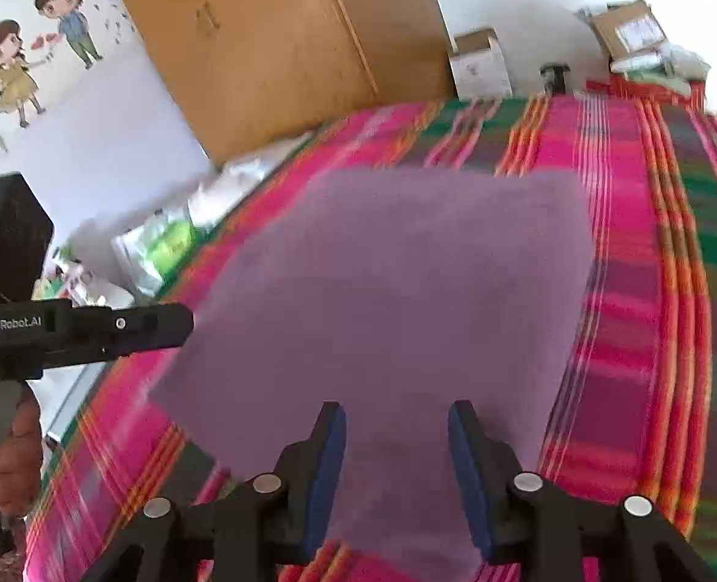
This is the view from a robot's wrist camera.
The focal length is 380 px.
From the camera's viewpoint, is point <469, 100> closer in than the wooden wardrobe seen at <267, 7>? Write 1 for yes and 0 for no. 1
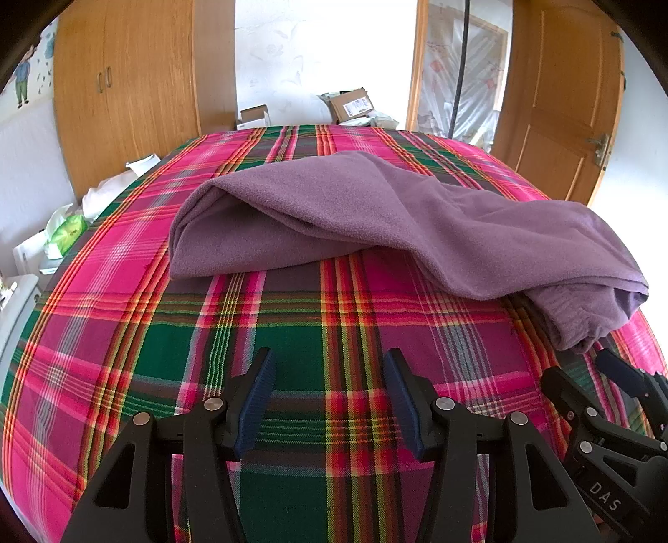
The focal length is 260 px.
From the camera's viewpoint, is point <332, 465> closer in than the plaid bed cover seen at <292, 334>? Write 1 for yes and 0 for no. 1
